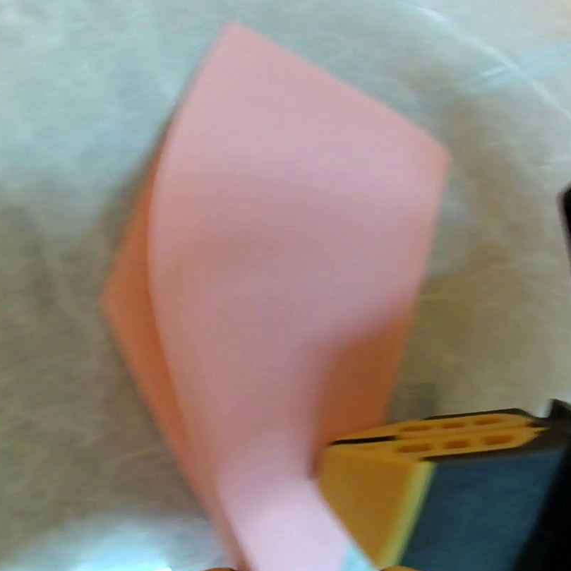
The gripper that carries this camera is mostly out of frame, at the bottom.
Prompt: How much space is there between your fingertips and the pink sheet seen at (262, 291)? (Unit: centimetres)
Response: About 7 centimetres.

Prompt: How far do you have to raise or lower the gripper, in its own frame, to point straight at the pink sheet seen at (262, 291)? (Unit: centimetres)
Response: 4 centimetres up.

